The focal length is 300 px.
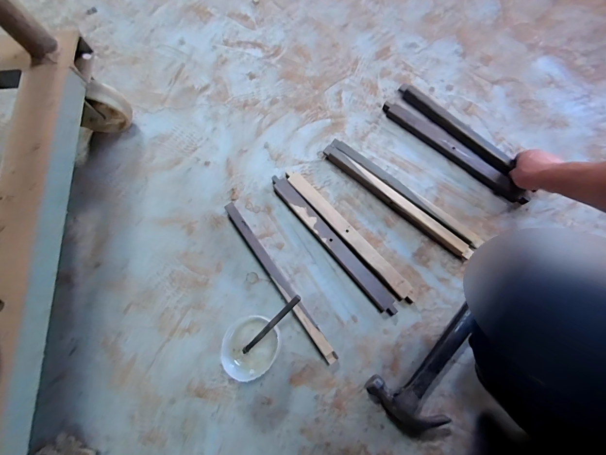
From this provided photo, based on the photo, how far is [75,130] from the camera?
19.79 inches

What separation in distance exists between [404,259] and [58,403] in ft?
2.172

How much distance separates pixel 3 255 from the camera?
40.8cm

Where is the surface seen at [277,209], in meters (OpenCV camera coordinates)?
(-0.053, -0.038, 0.625)

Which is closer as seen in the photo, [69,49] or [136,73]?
[69,49]

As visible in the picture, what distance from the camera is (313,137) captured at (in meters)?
0.673

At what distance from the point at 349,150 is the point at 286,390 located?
48.0 cm

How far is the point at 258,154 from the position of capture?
66.1cm

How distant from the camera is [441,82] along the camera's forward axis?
0.710 metres

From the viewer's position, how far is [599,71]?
0.711m

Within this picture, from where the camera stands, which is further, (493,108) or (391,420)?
(493,108)

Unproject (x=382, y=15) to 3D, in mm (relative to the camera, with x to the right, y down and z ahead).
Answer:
(205, -545, 767)

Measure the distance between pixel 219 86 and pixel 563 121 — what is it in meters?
0.792

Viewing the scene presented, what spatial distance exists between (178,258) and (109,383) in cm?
24.4

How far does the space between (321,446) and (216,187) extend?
0.529 m

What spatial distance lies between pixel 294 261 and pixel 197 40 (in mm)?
625

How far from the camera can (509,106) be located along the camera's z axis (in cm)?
68.9

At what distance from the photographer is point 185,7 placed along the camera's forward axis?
78.9 centimetres

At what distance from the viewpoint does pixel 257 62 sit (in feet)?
2.412

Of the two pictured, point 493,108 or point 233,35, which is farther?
point 233,35

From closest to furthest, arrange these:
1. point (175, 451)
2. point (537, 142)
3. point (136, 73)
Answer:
point (175, 451) → point (537, 142) → point (136, 73)

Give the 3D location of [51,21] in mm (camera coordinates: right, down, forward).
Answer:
(-662, -542, 782)

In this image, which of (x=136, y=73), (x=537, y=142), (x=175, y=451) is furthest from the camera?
(x=136, y=73)
